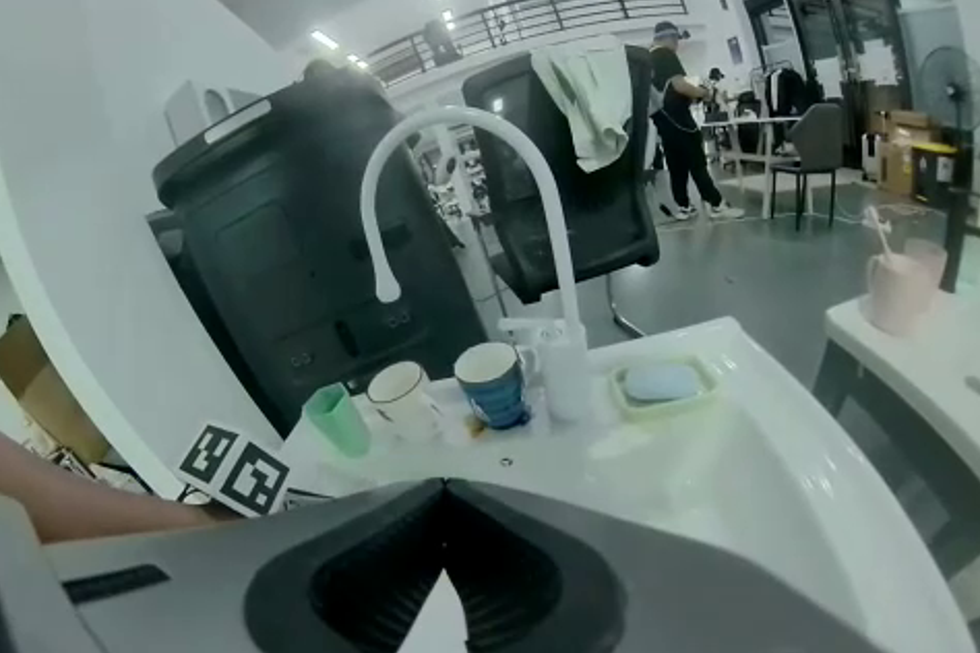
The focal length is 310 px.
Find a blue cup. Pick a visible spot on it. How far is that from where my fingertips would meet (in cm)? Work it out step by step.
Where the fingertips would meet: pixel (432, 476), depth ≈ 10.7 cm
Blue cup: pixel (488, 370), depth ≈ 34.1 cm
Ahead = object depth − fingertip depth = 34.1 − 10.7 = 23.4 cm
Right of the fingertips ≈ 4.8 cm
Down from the fingertips ≈ -0.8 cm
Total distance = √(ahead² + right² + down²) = √(23.4² + 4.8² + (-0.8)²) = 23.9 cm
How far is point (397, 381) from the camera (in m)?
0.392
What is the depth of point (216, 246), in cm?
53.0
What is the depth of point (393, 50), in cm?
423.4
